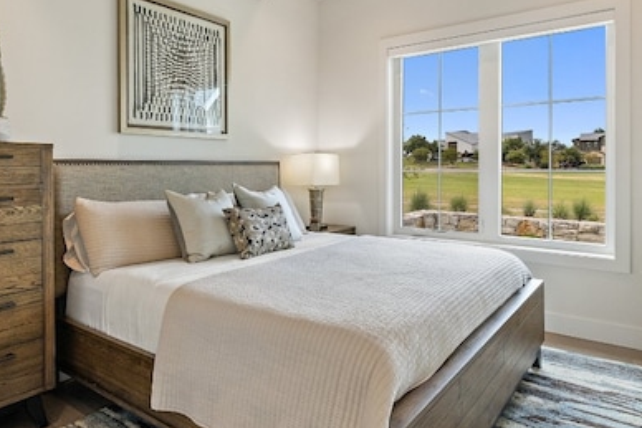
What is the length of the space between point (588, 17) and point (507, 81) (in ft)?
2.19

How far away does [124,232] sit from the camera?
2.38 meters

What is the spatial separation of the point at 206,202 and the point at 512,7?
2657 mm

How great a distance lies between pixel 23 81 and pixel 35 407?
1.65 meters

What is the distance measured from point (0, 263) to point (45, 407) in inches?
31.8

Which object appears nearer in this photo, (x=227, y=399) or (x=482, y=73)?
(x=227, y=399)

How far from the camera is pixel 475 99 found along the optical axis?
379 centimetres

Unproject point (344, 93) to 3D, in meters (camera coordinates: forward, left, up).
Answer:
(4.36, -0.22, 1.14)

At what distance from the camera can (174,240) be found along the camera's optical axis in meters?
2.58

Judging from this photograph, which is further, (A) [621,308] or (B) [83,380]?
(A) [621,308]

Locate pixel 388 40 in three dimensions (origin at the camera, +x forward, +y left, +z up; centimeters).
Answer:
(404, -58, 152)

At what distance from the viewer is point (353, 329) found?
1467 millimetres

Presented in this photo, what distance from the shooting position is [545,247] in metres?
3.58

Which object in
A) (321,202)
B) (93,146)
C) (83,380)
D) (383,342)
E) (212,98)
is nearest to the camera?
(383,342)

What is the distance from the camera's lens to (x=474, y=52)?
12.3ft

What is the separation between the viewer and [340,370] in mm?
1413

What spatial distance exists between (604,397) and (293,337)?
6.21ft

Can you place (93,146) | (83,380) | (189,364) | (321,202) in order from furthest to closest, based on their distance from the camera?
(321,202), (93,146), (83,380), (189,364)

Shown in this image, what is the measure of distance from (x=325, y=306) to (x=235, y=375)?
1.26 feet

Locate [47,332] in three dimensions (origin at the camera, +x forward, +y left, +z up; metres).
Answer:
(2.14, 1.26, -0.54)

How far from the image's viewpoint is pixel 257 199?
299 centimetres

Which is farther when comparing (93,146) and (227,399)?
(93,146)

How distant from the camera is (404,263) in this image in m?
2.38
